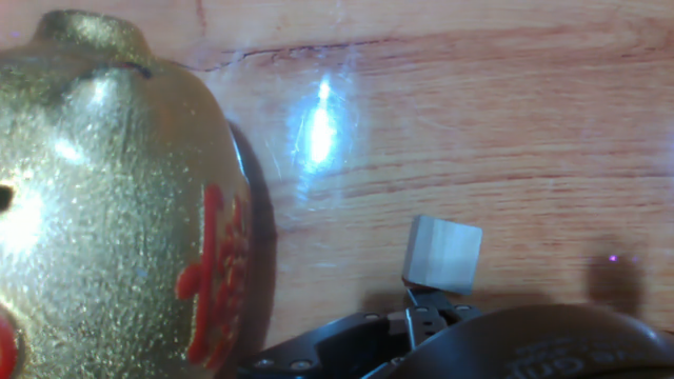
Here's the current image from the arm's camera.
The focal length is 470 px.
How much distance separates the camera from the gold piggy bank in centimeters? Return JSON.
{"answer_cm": 13.2}
